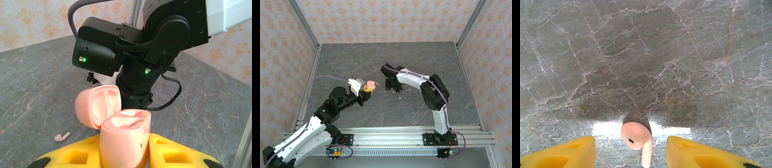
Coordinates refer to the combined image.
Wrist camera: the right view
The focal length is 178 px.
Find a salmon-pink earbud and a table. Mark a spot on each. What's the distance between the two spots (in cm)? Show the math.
Salmon-pink earbud: at (636, 136), depth: about 10.0 cm
Table: at (673, 24), depth: about 9.0 cm
Difference in the image plane: about 6.3 cm
Depth difference = 10.0 - 9.0 = 1.0 cm
Total distance = sqrt(difference in the image plane^2 + depth difference^2) = sqrt(6.3^2 + 1.0^2) = 6.4 cm
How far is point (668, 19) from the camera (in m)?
0.09
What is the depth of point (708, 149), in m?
0.07
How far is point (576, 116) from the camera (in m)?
0.11
